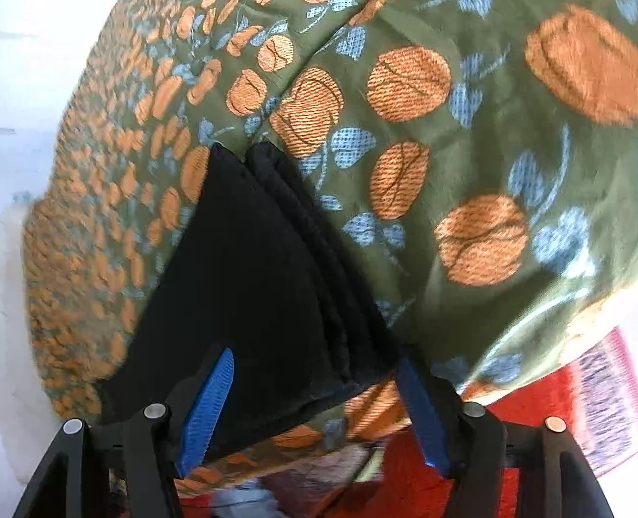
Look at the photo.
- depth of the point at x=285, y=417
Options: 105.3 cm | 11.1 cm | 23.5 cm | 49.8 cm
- 11.1 cm
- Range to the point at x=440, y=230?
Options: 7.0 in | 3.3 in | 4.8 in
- 3.3 in
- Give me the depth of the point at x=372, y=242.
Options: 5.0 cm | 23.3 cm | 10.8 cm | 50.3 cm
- 10.8 cm
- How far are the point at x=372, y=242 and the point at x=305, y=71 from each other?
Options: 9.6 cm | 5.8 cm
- 9.6 cm
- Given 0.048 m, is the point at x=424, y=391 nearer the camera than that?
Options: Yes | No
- No
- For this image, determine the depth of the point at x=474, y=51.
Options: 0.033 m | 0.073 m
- 0.073 m
